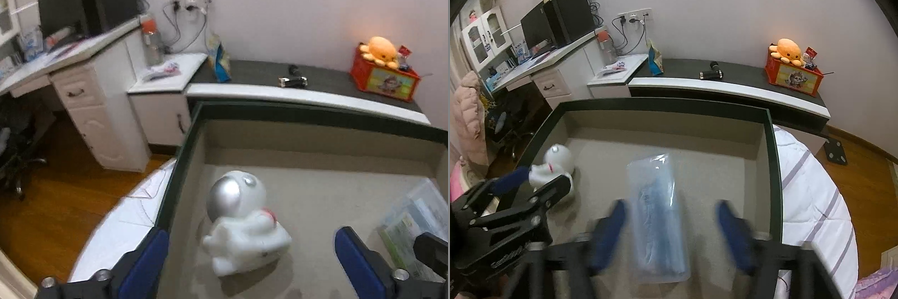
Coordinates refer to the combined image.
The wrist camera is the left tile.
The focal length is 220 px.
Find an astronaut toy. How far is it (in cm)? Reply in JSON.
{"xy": [244, 229], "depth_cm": 11.9}
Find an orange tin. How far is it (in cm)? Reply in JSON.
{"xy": [382, 75], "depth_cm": 83.0}
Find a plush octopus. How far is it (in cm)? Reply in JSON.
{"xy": [378, 47], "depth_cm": 75.4}
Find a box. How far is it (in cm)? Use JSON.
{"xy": [180, 161], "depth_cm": 15.2}
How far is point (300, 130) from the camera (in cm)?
19.8
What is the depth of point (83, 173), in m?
1.110
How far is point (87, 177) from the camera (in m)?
1.092
